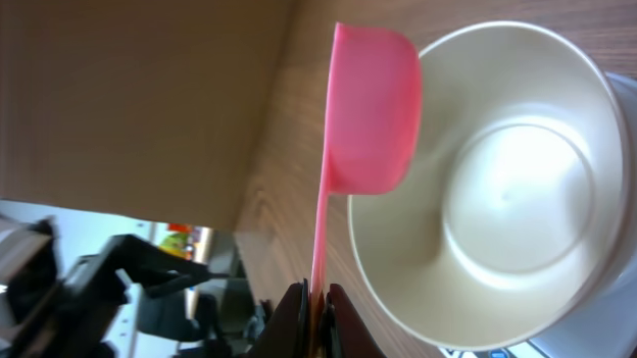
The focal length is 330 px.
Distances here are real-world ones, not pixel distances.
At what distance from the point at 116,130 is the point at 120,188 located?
160 millimetres

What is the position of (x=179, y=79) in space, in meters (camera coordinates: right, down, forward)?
(-0.354, -0.255, 0.836)

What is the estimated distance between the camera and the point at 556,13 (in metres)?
0.236

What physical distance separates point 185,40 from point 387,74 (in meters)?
0.852

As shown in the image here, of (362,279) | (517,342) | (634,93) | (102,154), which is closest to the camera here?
(517,342)

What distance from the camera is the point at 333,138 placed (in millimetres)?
98

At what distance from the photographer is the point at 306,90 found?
0.656 meters

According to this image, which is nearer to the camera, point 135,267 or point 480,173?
point 480,173

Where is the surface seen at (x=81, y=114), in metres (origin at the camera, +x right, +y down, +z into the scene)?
(-0.580, -0.158, 0.798)

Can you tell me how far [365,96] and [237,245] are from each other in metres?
0.937

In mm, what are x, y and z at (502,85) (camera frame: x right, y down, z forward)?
(108, -55, 193)

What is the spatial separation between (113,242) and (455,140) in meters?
0.285

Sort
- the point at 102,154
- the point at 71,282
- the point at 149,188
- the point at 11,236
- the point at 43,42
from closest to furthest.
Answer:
the point at 11,236
the point at 71,282
the point at 43,42
the point at 102,154
the point at 149,188

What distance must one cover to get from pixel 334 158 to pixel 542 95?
0.150 m

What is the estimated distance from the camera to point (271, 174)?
777 millimetres

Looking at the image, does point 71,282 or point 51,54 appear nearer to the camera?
point 71,282

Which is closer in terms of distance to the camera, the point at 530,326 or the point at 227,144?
the point at 530,326

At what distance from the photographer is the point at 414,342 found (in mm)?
307

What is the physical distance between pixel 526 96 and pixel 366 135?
145 mm

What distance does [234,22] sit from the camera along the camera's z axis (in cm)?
83.1

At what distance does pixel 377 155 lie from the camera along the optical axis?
10.1 centimetres

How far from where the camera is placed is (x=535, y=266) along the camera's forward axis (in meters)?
0.187

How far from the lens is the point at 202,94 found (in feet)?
2.840
